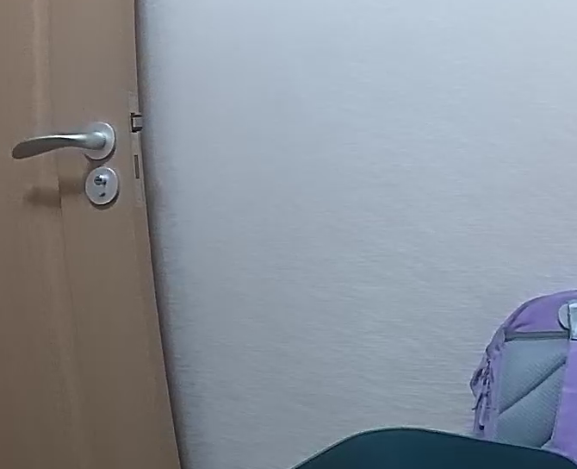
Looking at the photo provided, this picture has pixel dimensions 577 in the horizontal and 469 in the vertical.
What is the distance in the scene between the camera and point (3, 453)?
96.4 cm

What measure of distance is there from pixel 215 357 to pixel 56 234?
0.301m

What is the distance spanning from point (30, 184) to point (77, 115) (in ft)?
0.408

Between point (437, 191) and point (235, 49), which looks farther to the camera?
point (235, 49)

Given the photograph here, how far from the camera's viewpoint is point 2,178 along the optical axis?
0.912 meters

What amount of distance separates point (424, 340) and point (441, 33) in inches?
15.44

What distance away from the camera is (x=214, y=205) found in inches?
36.32

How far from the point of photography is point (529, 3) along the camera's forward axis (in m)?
0.707

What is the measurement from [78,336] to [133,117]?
1.061ft

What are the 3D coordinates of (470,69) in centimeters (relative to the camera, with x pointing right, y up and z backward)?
(21.5, 20.8, -74.7)

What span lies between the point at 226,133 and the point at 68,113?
0.753 ft

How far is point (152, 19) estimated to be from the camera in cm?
94.3

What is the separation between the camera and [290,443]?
2.968ft

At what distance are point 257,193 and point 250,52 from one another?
200mm

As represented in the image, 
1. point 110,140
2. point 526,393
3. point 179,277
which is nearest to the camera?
point 526,393

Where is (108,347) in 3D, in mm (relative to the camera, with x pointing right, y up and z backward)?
(-262, -156, -897)

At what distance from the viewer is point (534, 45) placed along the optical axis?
70.9 centimetres

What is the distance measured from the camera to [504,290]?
29.51 inches

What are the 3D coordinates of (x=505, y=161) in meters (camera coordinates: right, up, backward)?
(0.255, 0.094, -0.739)

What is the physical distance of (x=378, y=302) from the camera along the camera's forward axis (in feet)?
2.710

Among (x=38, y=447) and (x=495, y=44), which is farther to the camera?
(x=38, y=447)

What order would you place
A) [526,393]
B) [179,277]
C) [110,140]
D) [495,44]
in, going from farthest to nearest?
[179,277] → [110,140] → [495,44] → [526,393]

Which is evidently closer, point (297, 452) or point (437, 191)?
point (437, 191)
